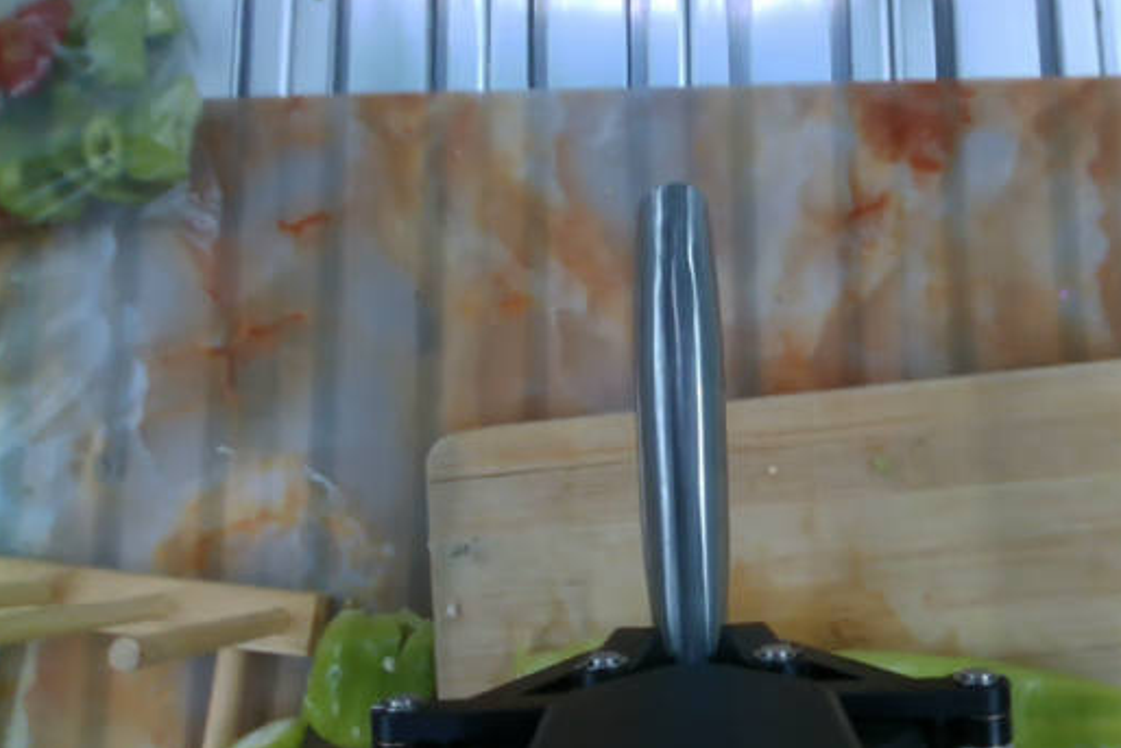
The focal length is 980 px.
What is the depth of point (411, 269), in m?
0.38
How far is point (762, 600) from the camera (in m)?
0.34
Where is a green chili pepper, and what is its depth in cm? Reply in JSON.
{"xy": [365, 637], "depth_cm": 34.4}
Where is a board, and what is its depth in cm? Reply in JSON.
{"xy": [1106, 522], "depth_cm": 34.0}
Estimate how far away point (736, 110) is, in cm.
38.7
